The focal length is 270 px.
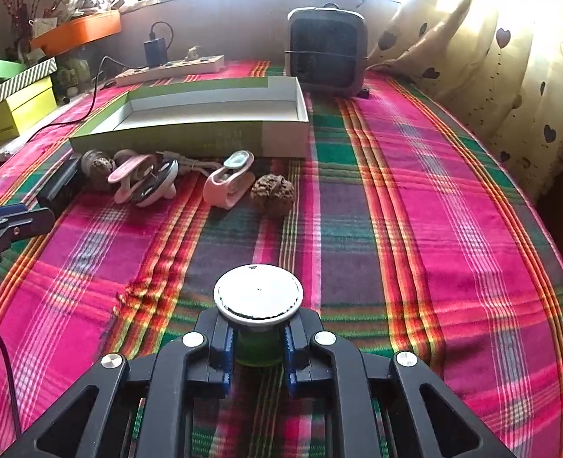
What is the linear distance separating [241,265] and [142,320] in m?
0.06

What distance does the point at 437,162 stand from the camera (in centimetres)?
24.0

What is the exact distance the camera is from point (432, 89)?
49.6 centimetres

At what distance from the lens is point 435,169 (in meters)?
0.23

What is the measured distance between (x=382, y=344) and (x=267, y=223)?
102mm

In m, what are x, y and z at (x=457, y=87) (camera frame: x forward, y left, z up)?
(0.467, -0.429, 0.325)

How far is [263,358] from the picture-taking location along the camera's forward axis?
92 mm

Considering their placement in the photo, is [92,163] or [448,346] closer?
[448,346]

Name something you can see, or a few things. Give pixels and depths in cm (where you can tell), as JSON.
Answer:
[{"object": "curtain", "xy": [496, 37]}, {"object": "grey fan heater", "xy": [326, 52], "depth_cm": 30.4}]

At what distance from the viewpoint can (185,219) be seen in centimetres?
17.4

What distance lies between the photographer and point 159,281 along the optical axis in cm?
13.9

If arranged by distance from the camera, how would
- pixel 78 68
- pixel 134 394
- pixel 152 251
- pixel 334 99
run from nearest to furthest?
pixel 134 394, pixel 152 251, pixel 334 99, pixel 78 68

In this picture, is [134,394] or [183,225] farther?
[183,225]

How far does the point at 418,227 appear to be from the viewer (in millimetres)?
175

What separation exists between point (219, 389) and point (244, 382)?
0.150ft

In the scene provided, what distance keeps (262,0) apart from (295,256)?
2.167 feet

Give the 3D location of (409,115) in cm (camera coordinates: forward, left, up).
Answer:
(33.0, -19.0, 16.1)

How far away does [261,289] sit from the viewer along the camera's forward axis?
0.321 ft
